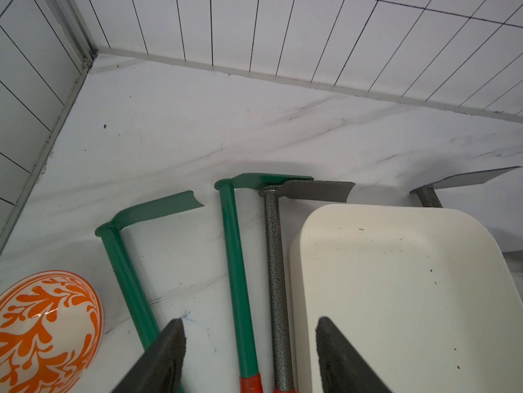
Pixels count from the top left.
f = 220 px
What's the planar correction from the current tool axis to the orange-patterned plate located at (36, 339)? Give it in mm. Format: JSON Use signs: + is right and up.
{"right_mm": -220, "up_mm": -146}
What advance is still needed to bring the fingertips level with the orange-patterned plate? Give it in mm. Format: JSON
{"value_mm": 89}
